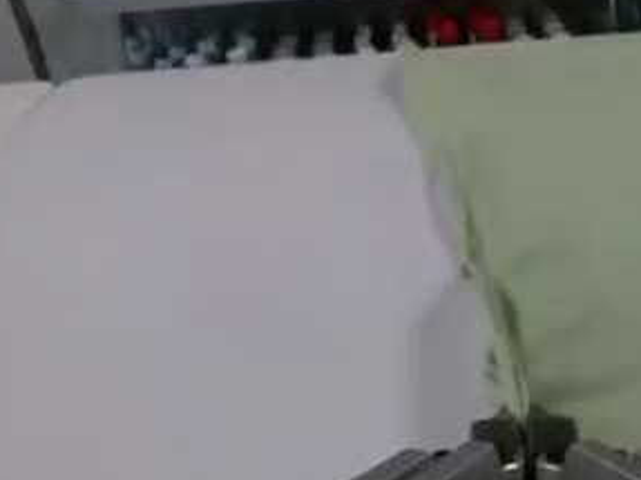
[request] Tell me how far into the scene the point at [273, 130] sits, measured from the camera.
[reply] Approximately 516 mm.
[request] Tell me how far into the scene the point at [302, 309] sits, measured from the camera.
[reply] Approximately 344 mm.
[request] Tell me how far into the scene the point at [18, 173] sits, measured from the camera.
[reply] Approximately 511 mm.
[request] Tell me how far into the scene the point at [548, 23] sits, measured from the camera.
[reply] Approximately 1363 mm.
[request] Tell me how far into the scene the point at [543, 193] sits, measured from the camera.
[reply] Approximately 391 mm.
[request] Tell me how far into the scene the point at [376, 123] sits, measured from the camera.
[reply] Approximately 506 mm.
